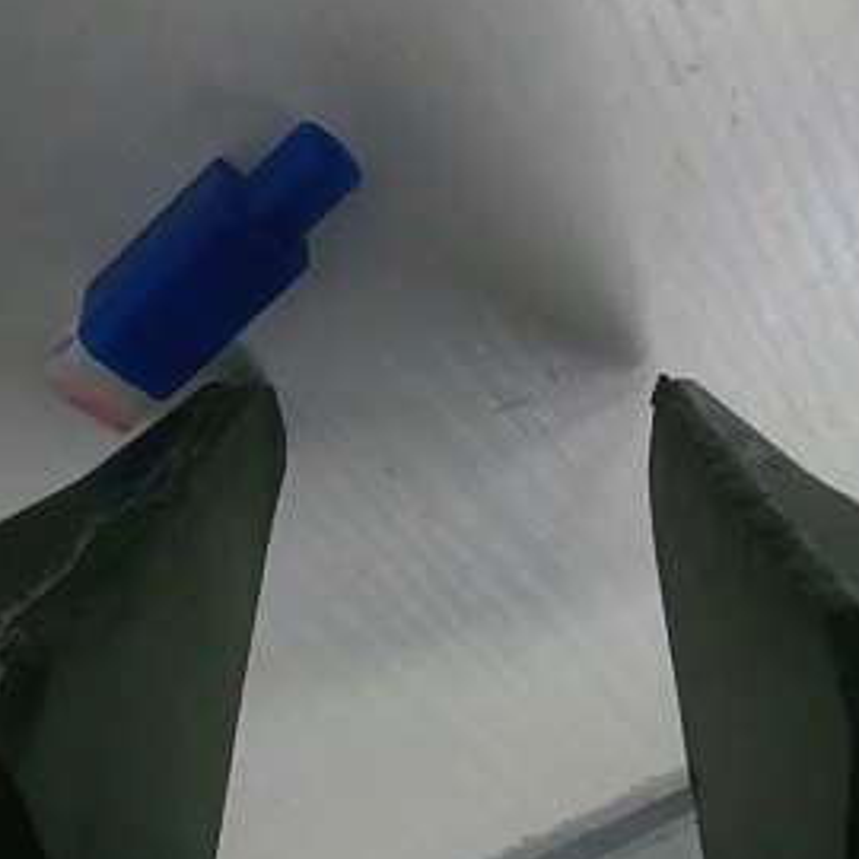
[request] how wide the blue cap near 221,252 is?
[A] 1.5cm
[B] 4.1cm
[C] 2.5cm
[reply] [A] 1.5cm
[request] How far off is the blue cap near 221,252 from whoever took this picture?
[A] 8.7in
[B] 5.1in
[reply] [B] 5.1in
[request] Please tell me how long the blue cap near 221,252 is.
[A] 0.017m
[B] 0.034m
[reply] [B] 0.034m
